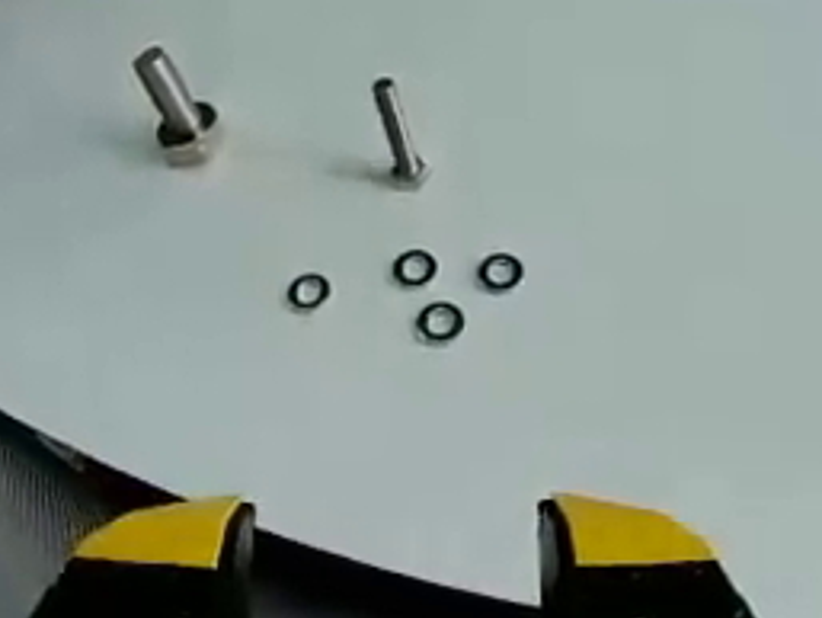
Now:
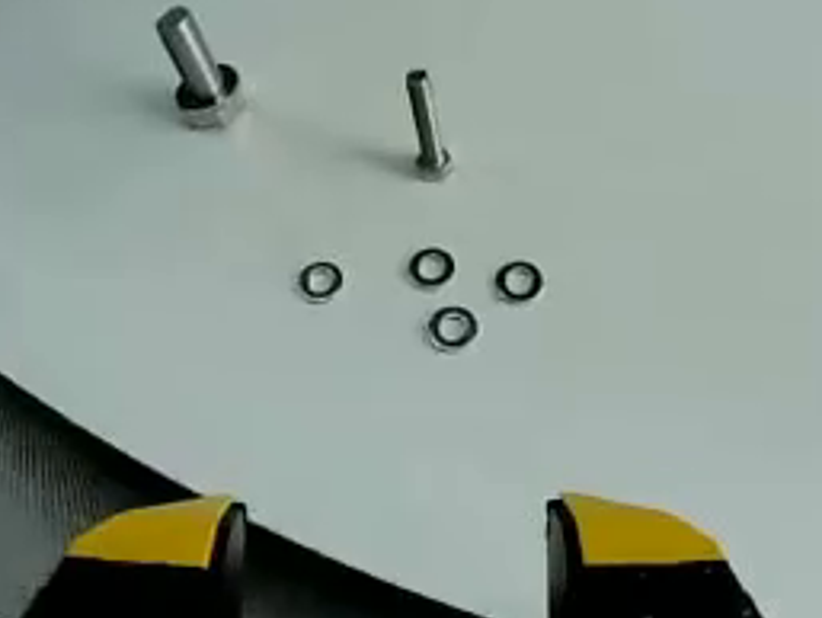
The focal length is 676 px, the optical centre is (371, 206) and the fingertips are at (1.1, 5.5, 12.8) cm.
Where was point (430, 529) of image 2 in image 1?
[432, 518]
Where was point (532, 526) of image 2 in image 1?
[526, 523]
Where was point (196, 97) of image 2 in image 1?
[177, 133]
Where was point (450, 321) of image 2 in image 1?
[437, 317]
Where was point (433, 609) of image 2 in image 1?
[450, 598]
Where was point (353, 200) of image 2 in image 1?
[334, 213]
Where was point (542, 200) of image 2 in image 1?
[515, 195]
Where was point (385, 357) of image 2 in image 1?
[374, 359]
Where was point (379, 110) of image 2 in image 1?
[352, 125]
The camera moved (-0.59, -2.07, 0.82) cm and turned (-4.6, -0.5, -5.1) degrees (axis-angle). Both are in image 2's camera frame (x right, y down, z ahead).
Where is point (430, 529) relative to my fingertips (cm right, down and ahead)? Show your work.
Same point in image 1: (432, 518)
Lens distortion: large, but it mostly cancels out here
Corrected for the turn = (432, 518) rotated by (4.6, 0.5, 5.1) degrees = (411, 459)
Parallax in y = 459 - 529 = -70 px
Pixels from centre = 459 - 206 = 253 px
Depth = (focal length * move down - pixels from centre * move ahead) / parallax = (676 * (-2.07) - 253 * 0.82) / (-70) = (-1399.32 - 207.46) / (-70) = -1606.78 / (-70) = 23.0 cm
Right of the camera: about 2.2 cm
Down from the camera: about 12.0 cm
Offset = (right, down, depth) - fingertips = (2.2, 12.0, 23.0) - (1.1, 5.5, 12.8) = (1.1, 6.5, 10.2) cm
Would the fingertips close on that exact spot? no
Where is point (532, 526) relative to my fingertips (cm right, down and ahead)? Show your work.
Same point in image 1: (526, 523)
Lens distortion: too large to triangulate
Depth: about 21.6 cm
Right of the camera: about 5.7 cm
Down from the camera: about 11.4 cm
Offset = (right, down, depth) - fingertips = (5.7, 11.4, 21.6) - (1.1, 5.5, 12.8) = (4.6, 5.9, 8.8) cm
Would the fingertips close on that exact spot? no
